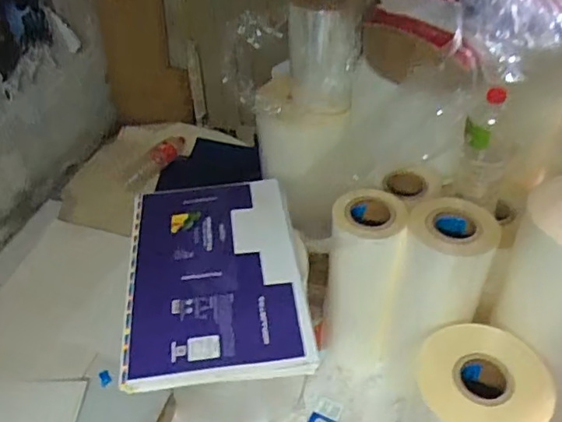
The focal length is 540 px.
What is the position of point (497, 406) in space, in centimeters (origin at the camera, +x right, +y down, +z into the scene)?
(34.4, 31.0, 86.5)

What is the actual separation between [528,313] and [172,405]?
761mm

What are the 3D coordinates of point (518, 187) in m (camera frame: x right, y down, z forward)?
(0.482, -0.048, 1.109)

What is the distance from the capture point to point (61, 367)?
146.0cm

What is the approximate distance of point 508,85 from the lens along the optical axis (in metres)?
0.903

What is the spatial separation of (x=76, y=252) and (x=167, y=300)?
2.988ft

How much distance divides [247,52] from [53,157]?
93.5cm

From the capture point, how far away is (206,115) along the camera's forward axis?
2232 millimetres

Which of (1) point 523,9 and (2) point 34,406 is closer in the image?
(1) point 523,9

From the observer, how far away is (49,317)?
155.6 cm

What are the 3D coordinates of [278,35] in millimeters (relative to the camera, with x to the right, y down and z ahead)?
(-7, -435, 1350)

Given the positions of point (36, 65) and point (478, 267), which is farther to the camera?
point (36, 65)

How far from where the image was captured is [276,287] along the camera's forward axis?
92.5 centimetres

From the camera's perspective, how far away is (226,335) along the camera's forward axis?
852 mm

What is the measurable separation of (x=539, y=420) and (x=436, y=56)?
0.675 m

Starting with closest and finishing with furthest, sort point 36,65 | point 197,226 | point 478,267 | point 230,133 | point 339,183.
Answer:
point 478,267, point 197,226, point 339,183, point 36,65, point 230,133

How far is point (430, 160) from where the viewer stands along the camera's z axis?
3.547 ft

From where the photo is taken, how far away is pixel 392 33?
1.096 metres

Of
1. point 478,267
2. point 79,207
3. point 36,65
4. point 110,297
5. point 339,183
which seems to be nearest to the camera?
point 478,267

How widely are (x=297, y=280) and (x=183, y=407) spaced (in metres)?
0.467

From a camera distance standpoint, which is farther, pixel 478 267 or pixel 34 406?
pixel 34 406

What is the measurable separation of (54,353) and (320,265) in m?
0.763

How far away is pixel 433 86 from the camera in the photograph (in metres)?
1.019
